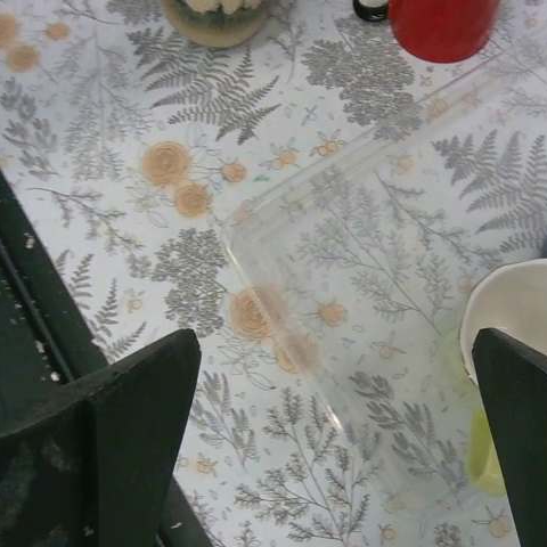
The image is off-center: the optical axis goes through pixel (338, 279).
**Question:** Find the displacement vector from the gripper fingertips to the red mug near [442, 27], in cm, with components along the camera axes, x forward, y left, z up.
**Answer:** (23.1, -8.1, 21.3)

